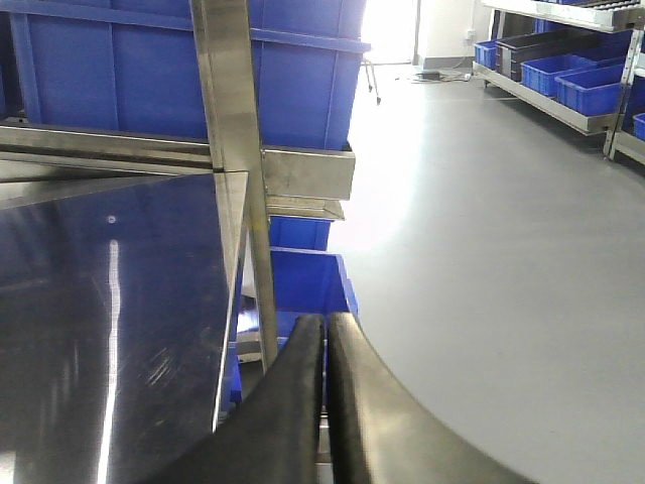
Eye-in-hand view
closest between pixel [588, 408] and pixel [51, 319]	pixel [51, 319]
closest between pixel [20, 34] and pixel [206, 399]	pixel [206, 399]
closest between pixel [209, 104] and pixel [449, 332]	pixel [209, 104]
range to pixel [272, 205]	75.6 cm
